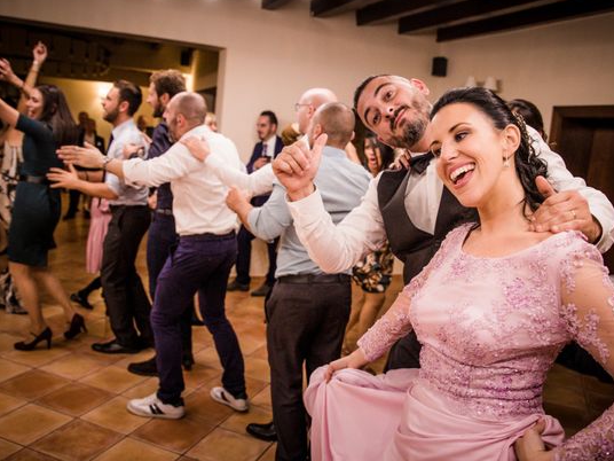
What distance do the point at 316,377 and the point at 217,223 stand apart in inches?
55.5

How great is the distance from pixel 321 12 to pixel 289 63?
2.10ft

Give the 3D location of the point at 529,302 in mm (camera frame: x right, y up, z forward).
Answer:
(461, -148, 1044)

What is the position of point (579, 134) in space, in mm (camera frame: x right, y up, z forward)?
(2776, 976, 5158)

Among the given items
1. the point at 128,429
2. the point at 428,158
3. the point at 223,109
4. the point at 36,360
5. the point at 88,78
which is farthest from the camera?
the point at 88,78

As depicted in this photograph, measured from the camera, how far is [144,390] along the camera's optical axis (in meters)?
3.05

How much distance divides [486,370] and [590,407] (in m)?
2.75

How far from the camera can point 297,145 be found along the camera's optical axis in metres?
1.36

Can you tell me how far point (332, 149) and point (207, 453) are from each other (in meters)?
1.56

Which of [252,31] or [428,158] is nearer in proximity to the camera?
[428,158]

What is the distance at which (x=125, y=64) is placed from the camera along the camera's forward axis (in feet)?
33.4

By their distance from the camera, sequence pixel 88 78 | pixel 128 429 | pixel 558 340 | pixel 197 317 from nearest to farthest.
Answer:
pixel 558 340 → pixel 128 429 → pixel 197 317 → pixel 88 78

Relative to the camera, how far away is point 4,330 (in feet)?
12.3

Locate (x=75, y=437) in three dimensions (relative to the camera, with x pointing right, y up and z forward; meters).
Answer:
(-1.12, -1.00, 2.51)

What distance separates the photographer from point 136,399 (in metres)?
2.86

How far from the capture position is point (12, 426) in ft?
8.42

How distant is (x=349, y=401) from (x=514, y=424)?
17.7 inches

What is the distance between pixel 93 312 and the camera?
4324mm

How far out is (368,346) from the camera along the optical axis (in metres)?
1.45

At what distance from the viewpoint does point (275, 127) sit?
5522mm

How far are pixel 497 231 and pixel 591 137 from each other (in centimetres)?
477

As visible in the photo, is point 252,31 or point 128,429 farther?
point 252,31

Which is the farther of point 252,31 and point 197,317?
point 252,31
